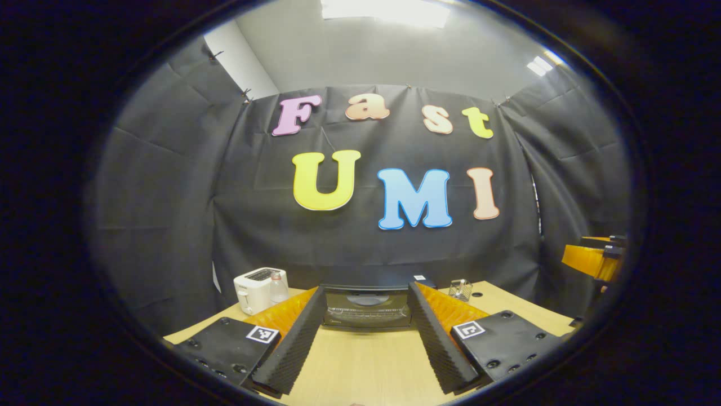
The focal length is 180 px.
The plastic bottle at [278, 288] and point [449, 249]: which one is nearer to the camera?
plastic bottle at [278, 288]
Range to point [445, 128] (centimeters)?
92.4
Compare the depth of point [263, 184] and the white toaster at [252, 288]. Which is farther?
point [263, 184]
If I'm looking through this camera, how far away is point [328, 318] (centimeters)?
45.8
What's the camera-distance offset of point [413, 89] beyond point [257, 329] (centimeters)?
96.3
What's the distance from my viewpoint to point [476, 159] (centimeters)?
87.2
